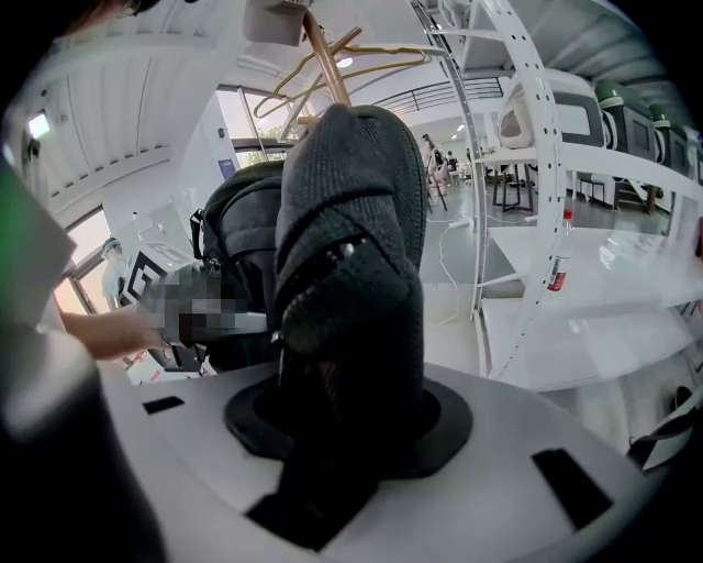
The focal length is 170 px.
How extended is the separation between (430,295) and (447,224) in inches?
53.85

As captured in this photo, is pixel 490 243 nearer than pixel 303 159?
No

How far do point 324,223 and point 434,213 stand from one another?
305.3 centimetres

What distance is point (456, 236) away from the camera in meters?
1.600

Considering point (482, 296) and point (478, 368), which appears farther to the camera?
point (482, 296)

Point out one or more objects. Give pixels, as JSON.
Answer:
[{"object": "bottle", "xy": [560, 269]}]

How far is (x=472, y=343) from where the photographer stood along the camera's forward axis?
0.869 meters

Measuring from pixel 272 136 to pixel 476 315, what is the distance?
5667 mm

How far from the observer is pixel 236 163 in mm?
2678

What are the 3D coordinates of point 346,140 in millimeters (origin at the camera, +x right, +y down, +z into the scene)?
(-2, -57, 58)

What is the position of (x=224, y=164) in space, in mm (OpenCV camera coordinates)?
(-2474, -2179, 2404)

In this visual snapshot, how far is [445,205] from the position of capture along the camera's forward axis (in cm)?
260.6

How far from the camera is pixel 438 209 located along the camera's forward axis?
105.10 inches

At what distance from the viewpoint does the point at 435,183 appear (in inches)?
100.36

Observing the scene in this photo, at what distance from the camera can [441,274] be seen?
1.156 metres

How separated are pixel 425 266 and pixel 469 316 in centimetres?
52.4

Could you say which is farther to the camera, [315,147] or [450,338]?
[450,338]

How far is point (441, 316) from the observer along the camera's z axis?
115.0 cm
